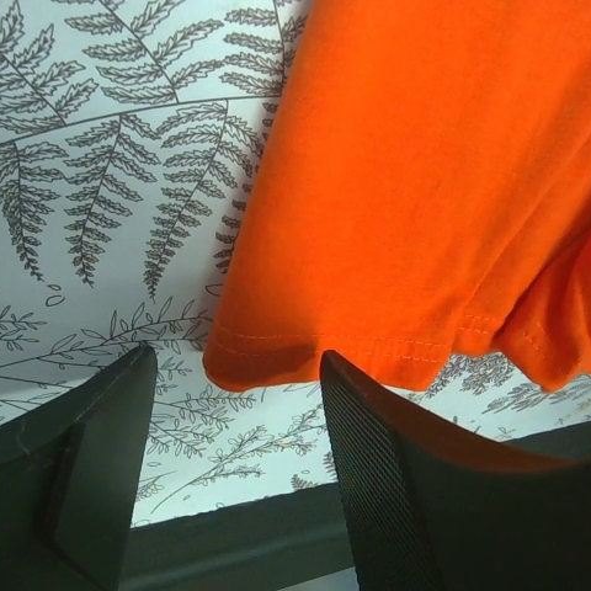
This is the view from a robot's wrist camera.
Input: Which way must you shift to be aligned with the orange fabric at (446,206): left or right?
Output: right
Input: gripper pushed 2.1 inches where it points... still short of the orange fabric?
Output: No.
